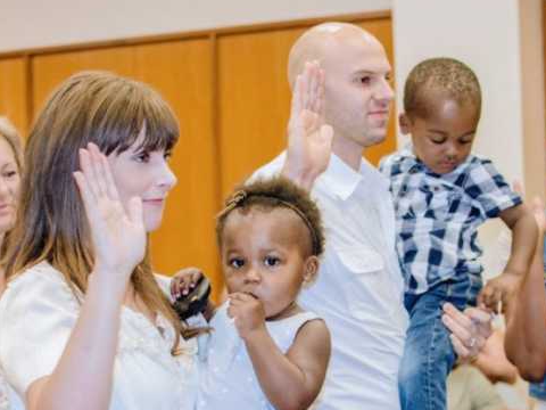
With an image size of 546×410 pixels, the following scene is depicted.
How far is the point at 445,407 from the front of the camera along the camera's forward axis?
2.80m

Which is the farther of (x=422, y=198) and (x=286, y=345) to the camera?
(x=422, y=198)

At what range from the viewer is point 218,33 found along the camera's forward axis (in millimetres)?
6806

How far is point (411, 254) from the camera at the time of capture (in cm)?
295

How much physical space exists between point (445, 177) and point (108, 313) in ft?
5.33

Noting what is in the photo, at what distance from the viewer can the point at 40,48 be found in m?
7.26

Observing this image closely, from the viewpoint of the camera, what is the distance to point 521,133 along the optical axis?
18.1ft

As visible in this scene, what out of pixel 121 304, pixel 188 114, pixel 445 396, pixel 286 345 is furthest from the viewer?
pixel 188 114

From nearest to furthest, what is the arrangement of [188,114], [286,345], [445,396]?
1. [286,345]
2. [445,396]
3. [188,114]

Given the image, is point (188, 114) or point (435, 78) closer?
point (435, 78)

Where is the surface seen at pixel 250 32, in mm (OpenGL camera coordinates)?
(-122, 942, -6754)

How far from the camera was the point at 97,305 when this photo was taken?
160cm

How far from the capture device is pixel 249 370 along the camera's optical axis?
6.85 feet

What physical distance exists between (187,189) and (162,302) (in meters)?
4.89

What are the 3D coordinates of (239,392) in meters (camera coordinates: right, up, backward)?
(-0.06, -0.31, -2.05)

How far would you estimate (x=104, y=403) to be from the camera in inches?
63.7

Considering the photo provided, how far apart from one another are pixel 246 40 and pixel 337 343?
423 centimetres

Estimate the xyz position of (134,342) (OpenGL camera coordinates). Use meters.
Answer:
(-0.21, -0.21, -1.84)

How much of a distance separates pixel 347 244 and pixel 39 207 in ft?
3.30

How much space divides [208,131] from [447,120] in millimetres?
3893

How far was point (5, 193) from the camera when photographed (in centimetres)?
306

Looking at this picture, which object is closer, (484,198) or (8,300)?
(8,300)

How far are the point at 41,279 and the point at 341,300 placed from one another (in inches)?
41.0
